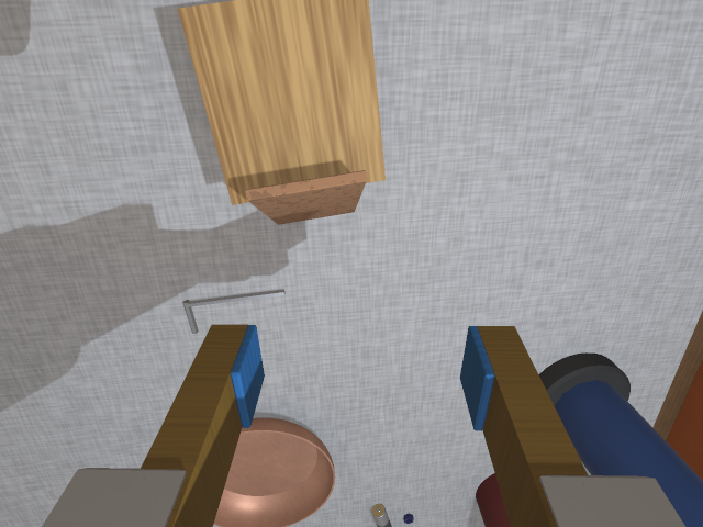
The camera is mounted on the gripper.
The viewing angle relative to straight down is 27 degrees.
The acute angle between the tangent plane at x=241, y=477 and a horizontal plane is 0 degrees.
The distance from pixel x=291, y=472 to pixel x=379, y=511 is 109mm.
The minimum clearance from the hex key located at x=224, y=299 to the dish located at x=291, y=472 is 85mm.
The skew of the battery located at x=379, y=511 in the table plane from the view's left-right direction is 75 degrees.
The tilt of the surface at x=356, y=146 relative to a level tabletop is 0 degrees.
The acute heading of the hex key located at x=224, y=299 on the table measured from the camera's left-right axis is 4 degrees.
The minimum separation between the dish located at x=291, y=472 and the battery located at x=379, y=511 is 75mm.
